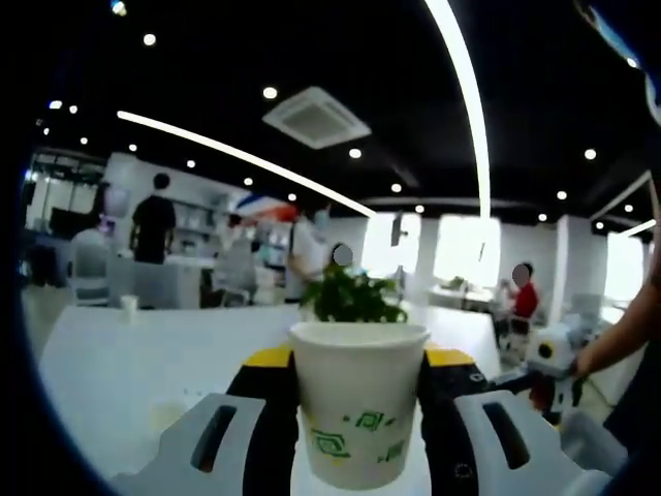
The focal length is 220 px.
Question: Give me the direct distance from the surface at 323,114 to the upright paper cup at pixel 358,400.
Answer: 236.3 centimetres.

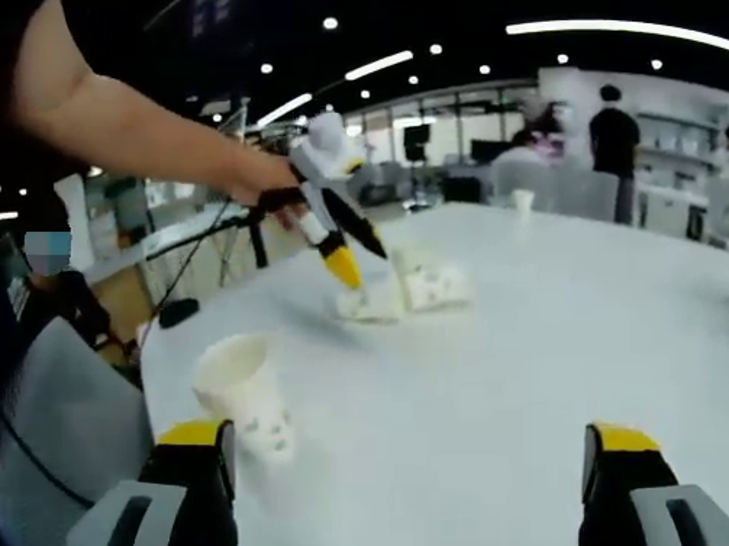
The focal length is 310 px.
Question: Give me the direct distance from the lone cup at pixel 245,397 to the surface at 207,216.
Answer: 67.5 centimetres.

